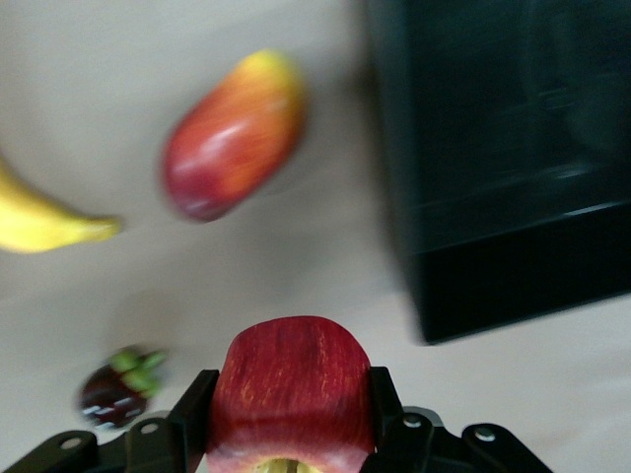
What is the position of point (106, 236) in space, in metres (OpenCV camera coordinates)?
(-0.161, -0.004, 0.289)

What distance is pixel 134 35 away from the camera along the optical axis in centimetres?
23.6

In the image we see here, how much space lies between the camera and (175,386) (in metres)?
0.394

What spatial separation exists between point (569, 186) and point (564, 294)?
0.104 meters

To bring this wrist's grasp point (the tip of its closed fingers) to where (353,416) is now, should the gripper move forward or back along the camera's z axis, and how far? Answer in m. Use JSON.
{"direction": "back", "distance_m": 0.045}

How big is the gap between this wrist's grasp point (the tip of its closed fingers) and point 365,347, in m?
0.250

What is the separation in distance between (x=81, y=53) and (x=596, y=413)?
70.2 cm

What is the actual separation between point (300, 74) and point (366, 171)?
0.290ft

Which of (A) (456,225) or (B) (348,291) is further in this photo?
(B) (348,291)

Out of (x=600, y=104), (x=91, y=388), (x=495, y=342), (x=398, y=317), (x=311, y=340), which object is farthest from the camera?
(x=495, y=342)

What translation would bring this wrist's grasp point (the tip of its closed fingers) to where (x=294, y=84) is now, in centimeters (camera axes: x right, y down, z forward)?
(-0.4, -15.6, 6.5)

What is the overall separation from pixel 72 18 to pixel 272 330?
0.748ft

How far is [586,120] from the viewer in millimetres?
303

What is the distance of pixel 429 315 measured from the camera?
29.4 cm

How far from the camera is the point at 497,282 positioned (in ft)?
1.018

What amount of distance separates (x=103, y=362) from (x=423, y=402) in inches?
14.08

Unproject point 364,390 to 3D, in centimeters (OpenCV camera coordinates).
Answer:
(1.5, 5.1, 12.9)

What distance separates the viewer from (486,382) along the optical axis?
458 millimetres

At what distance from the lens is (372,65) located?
263 millimetres

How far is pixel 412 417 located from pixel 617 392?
21.94 inches

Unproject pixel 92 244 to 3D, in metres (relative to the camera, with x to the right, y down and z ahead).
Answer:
(-0.181, 0.003, 0.303)

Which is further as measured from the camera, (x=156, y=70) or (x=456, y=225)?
(x=456, y=225)

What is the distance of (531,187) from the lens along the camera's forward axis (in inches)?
12.93

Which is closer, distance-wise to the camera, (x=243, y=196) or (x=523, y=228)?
(x=243, y=196)

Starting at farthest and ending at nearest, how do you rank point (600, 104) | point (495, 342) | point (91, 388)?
1. point (495, 342)
2. point (91, 388)
3. point (600, 104)

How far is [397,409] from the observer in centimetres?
12.2

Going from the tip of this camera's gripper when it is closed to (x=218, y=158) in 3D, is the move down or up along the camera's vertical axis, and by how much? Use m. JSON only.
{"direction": "up", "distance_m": 0.111}
